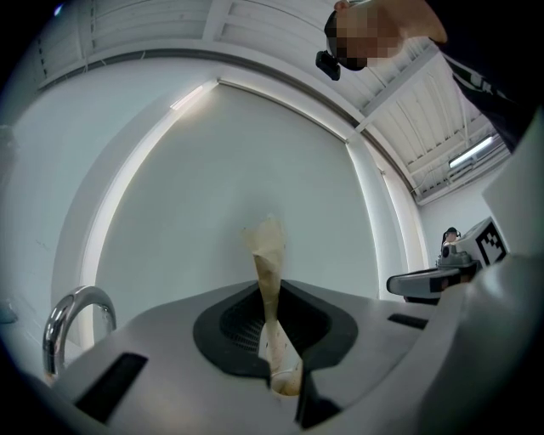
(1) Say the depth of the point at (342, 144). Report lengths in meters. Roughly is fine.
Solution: 1.34 m.
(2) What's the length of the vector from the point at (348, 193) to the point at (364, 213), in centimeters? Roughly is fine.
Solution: 22 cm.
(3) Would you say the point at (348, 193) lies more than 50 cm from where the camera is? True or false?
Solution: True.
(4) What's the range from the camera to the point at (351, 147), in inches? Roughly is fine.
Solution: 51 in.
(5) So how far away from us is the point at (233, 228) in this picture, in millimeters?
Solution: 454 mm.
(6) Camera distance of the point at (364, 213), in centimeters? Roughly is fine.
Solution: 93 cm.
